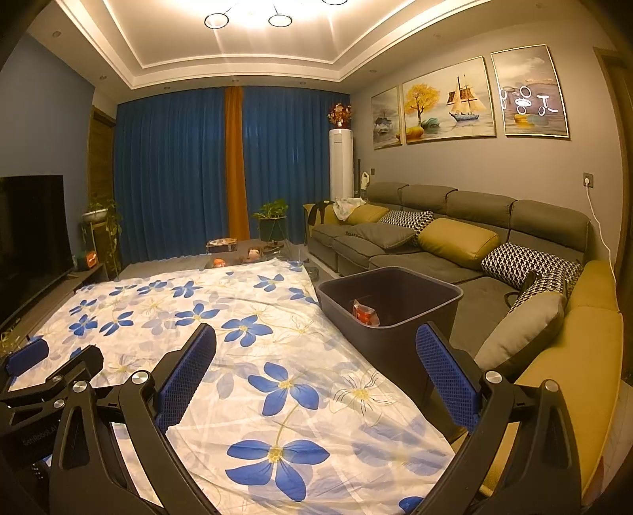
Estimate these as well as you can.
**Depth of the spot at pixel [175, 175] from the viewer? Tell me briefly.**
Depth: 2.81m.

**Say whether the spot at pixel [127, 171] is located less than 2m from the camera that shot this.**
No

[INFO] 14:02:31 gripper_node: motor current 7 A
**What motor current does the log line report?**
The log line reports a motor current of 7 A.

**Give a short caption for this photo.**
Robot grippers in a living room

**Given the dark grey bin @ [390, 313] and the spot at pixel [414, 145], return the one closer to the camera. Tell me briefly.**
the dark grey bin @ [390, 313]

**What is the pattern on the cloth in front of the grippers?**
It has a floral print on a white background.

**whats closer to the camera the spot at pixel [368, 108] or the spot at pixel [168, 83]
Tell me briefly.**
The spot at pixel [168, 83], I think.

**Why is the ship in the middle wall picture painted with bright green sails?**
The sails aren't green; they are a golden-brown colour.

